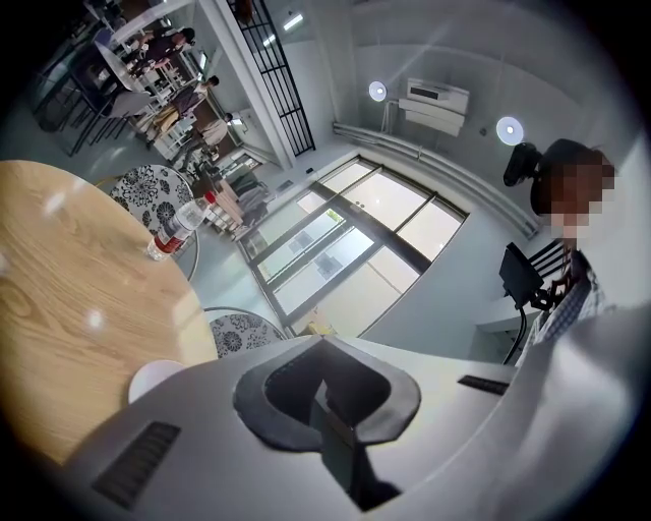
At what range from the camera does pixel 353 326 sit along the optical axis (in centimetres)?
222.1

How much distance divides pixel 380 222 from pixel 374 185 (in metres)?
1.13

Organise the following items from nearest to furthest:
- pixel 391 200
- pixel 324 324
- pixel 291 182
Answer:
pixel 324 324 < pixel 391 200 < pixel 291 182

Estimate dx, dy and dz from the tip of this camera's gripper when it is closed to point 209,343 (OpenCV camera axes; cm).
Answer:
(-26.2, 13.4, 16.1)

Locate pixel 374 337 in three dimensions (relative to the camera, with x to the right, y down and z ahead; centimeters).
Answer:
(65.4, 97.6, 175.2)

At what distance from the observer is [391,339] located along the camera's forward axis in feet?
5.52

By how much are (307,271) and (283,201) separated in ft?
6.18

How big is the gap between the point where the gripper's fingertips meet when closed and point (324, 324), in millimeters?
2431

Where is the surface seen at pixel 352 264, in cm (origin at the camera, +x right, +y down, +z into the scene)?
(52.3, 7.5, 266.6)

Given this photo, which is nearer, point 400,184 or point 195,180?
point 195,180

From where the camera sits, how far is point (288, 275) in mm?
2851

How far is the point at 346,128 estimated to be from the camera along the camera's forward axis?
3.67m

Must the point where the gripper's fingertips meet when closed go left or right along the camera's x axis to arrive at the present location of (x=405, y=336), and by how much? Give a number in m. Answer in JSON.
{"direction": "right", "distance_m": 1.014}

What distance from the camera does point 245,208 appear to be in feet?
10.37

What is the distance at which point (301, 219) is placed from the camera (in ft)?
10.82

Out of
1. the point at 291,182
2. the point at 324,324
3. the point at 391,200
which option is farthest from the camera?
the point at 291,182

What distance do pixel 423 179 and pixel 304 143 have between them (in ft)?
11.14

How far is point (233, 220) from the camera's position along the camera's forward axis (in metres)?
2.65

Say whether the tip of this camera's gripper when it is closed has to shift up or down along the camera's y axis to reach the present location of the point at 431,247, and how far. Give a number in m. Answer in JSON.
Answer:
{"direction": "up", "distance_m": 0.271}

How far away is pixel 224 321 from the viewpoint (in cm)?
51.4

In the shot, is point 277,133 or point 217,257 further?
point 277,133

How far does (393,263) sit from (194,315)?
2678mm

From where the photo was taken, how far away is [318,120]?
3.48 meters

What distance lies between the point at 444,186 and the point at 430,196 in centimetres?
36.6

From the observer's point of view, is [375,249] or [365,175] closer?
[375,249]

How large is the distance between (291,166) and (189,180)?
8.650 feet

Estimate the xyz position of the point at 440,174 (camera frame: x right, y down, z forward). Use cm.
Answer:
(247.1, -178.9, 248.7)
